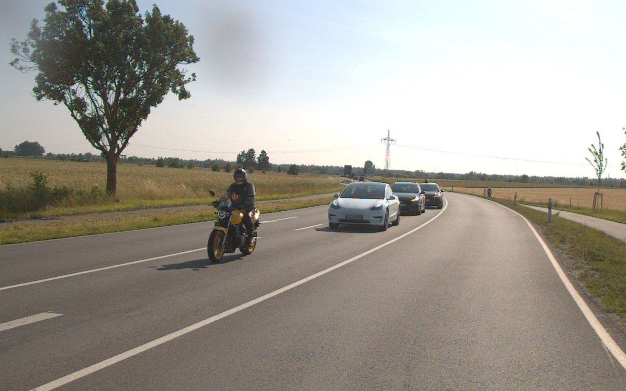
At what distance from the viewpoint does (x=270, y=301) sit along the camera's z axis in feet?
27.2

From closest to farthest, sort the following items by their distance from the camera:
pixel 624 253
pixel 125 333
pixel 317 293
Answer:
pixel 125 333 < pixel 317 293 < pixel 624 253

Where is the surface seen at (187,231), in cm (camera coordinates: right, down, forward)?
(-353, 96, 1892)

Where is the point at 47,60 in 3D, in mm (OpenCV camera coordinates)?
(-11413, -5576, 29161)

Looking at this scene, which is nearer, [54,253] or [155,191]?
[54,253]

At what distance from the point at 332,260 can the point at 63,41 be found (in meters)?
20.5

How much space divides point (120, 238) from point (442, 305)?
1033 cm

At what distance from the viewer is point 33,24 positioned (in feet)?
102

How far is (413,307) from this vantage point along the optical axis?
26.7 ft

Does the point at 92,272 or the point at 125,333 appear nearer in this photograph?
the point at 125,333

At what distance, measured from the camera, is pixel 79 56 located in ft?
102

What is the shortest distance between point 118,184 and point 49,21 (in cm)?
1190

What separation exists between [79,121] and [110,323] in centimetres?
2708

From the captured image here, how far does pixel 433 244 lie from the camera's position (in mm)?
16976

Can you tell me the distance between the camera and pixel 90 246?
47.5ft

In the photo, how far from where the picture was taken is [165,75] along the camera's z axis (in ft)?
105

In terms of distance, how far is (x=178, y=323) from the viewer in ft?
22.8

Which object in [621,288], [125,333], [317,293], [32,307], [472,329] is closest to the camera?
[125,333]

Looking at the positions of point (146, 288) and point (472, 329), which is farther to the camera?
point (146, 288)

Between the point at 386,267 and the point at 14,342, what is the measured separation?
6800 millimetres

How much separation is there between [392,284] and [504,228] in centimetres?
1409

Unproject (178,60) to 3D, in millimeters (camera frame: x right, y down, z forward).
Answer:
(-6619, -6361, 33031)

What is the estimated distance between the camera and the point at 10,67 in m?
28.8
